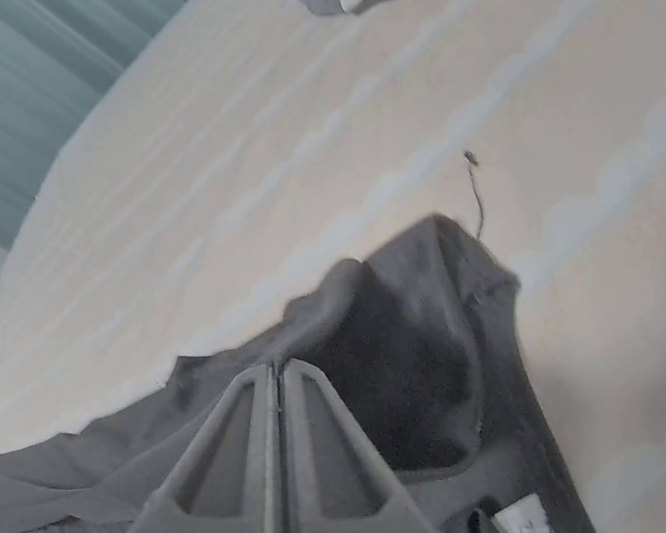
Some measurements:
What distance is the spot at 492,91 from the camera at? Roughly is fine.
18cm.
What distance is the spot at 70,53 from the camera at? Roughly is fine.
121cm.
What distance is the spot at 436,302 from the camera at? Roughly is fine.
15cm.
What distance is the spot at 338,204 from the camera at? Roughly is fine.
21cm.
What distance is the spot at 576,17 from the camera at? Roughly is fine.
15cm.
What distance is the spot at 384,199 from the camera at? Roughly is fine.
20cm.
